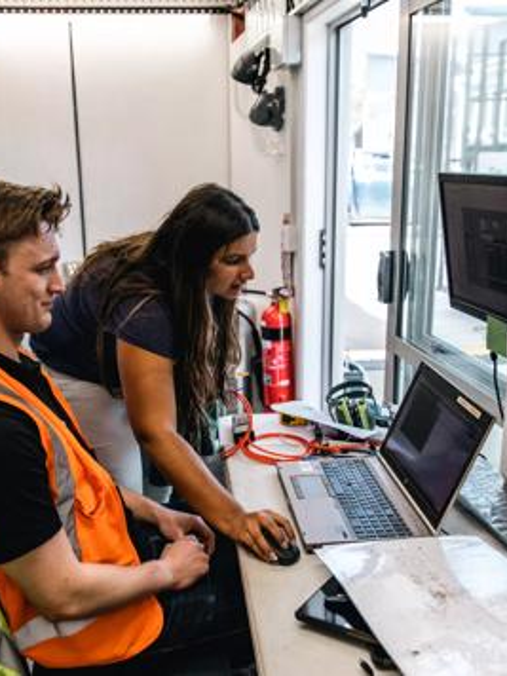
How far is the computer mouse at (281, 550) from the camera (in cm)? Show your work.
Opposite edges: (262, 532), (301, 553)
Real size: about 7.9 cm
Size in pixels = sqrt((301 - 262)^2 + (553 - 532)^2) = 44 px
Focal length: about 700 px
Distance from the camera = focal length * real size / size in pixels = 700 * 7.9 / 44 = 125.7 cm
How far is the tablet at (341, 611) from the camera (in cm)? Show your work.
Opposite edges: (329, 578), (374, 645)
Real size: about 12.3 cm
Size in pixels = sqrt((374 - 329)^2 + (645 - 578)^2) = 81 px
Distance from the camera = focal length * real size / size in pixels = 700 * 12.3 / 81 = 106.3 cm
